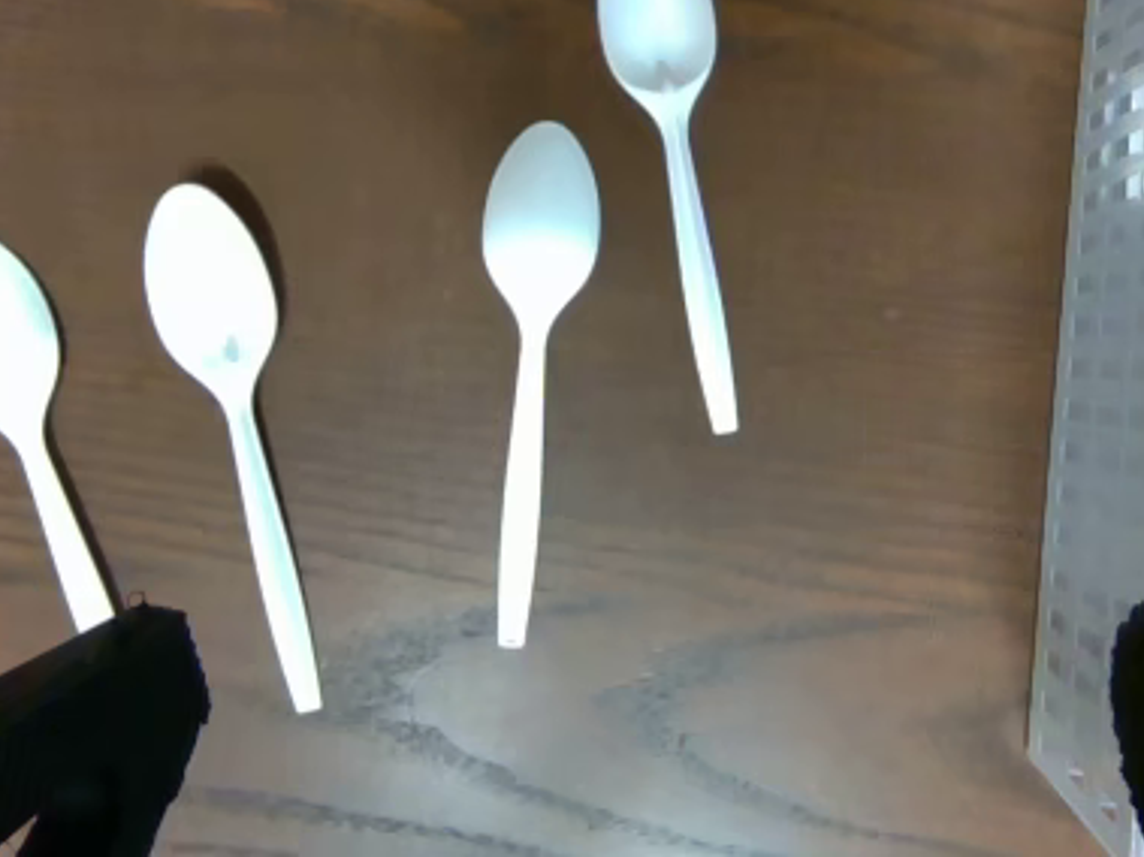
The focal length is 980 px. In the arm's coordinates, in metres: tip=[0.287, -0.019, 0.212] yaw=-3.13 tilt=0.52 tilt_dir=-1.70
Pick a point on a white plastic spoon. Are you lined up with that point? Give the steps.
White plastic spoon: pixel (538, 212)
Spot straight below the gripper: (585, 463)
Gap right in the image ≈ -0.015 m
Gap up in the image ≈ 0.080 m
Image right, in the arm's axes = (cos(yaw), sin(yaw)) = (cos(-3.13), sin(-3.13)) = (-1.000, -0.012)
Image up, in the arm's axes = (-sin(yaw), cos(yaw)) = (0.012, -1.000)
Move = gap right × image right + gap up × image up = -0.015 × (-1.000, -0.012) + 0.080 × (0.012, -1.000) = (0.016, -0.080) m
Goal = tip + move = (0.287, -0.019) + (0.016, -0.080) = (0.303, -0.099) m
Distance to move = √(0.016² + (-0.080)²) = 0.082 m
Lined up (within 0.02 m)? 0.082 ≥ 0.02, so no
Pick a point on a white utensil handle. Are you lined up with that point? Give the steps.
White utensil handle: pixel (285, 605)
Spot straight below the gripper: (585, 463)
Gap right in the image ≈ -0.095 m
Gap up in the image ≈ -0.045 m
Image right, in the arm's axes = (cos(yaw), sin(yaw)) = (cos(-3.13), sin(-3.13)) = (-1.000, -0.012)
Image up, in the arm's axes = (-sin(yaw), cos(yaw)) = (0.012, -1.000)
Move = gap right × image right + gap up × image up = -0.095 × (-1.000, -0.012) + (-0.045) × (0.012, -1.000) = (0.094, 0.046) m
Goal = tip + move = (0.287, -0.019) + (0.094, 0.046) = (0.381, 0.027) m
Distance to move = √(0.094² + 0.046²) = 0.105 m
Lined up (within 0.02 m)? 0.105 ≥ 0.02, so no
